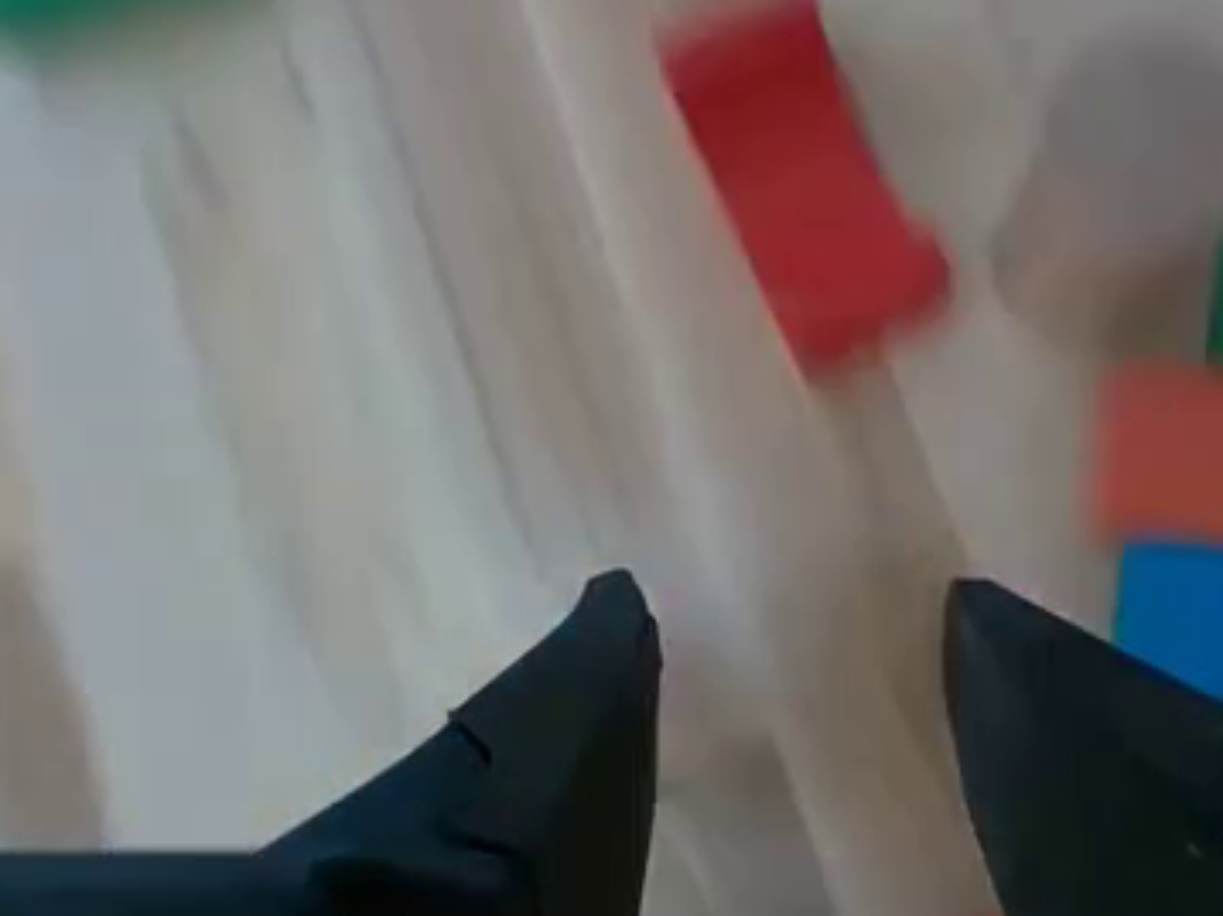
Q1. Depth to the red arch, please. No need to be exact. Spell it out.
A1. Twenty-one centimetres

Q2. Measure the width of the red arch from the image. No need to be exact. Spell it out.
A2. Three centimetres

Q3. Work out how long the red arch is. No need to be exact. Spell it out.
A3. Seven centimetres

Q4. What's the depth to the wooden cylinder? No need to be exact. Spell it out.
A4. Fifteen centimetres

